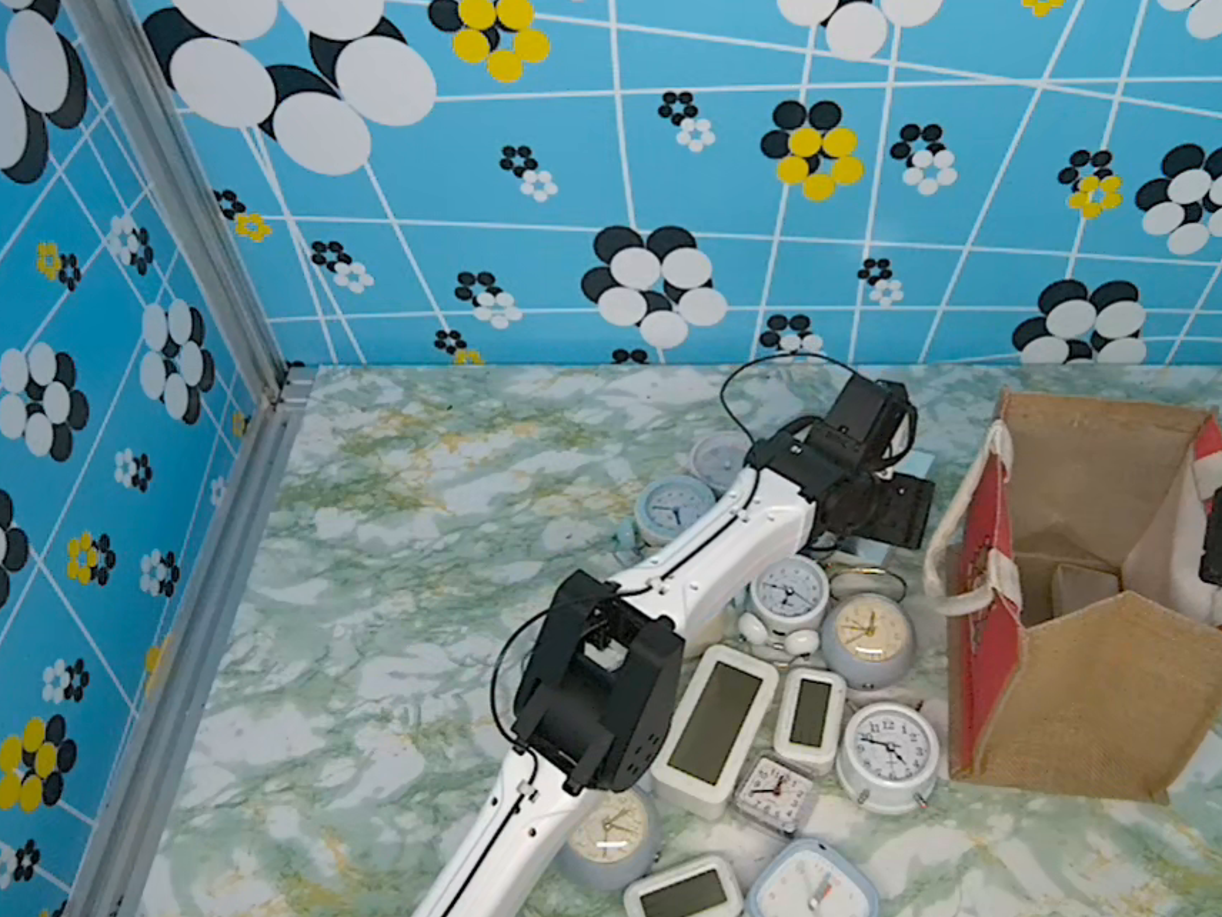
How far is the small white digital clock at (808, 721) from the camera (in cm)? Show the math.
Physical size ≈ 9.4 cm
Edges: (800, 774), (816, 668)
Size in the image = √((816 - 800)² + (774 - 668)²) = 107 px
Focal length ≈ 1050 px
Depth = focal length × physical size / size in the image = 1050 × 9.4 / 107 = 92.2 cm
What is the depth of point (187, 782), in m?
0.92
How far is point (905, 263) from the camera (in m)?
1.16
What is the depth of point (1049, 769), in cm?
89.6
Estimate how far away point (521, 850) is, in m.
0.67
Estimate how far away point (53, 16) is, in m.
0.87
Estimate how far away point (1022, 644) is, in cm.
74.1
